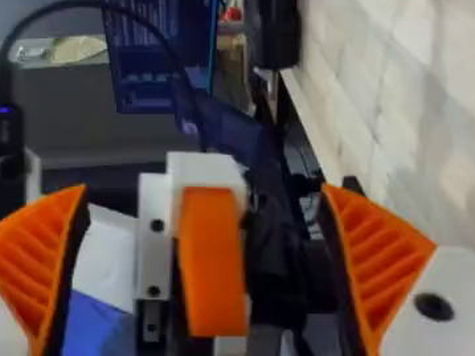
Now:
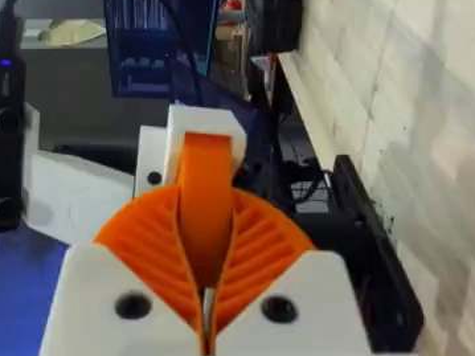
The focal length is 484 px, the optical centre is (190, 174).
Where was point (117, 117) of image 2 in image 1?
[121, 132]
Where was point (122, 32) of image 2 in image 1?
[123, 49]
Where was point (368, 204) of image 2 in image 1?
hidden
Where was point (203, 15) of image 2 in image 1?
[202, 28]
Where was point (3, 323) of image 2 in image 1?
hidden
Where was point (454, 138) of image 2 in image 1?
[461, 167]
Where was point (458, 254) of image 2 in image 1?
hidden
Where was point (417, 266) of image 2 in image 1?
hidden
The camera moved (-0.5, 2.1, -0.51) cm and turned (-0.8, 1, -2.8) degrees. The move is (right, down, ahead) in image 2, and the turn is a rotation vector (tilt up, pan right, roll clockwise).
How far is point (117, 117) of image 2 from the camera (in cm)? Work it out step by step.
In image 1: (121, 132)
Lens distortion: small
With the camera's turn undone = (121, 132) rotated by (0.8, -1, 2.8) degrees = (115, 122)
Shift in y = 122 − 117 = 5 px, too small to triangulate
Estimated depth ≈ 294.2 cm
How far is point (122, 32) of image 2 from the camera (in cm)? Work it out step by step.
In image 1: (123, 49)
Lens distortion: small
With the camera's turn undone = (123, 49) rotated by (0.8, -1, 2.8) degrees = (121, 38)
Shift in y = 38 − 32 = 6 px, too small to triangulate
Estimated depth ≈ 154.4 cm
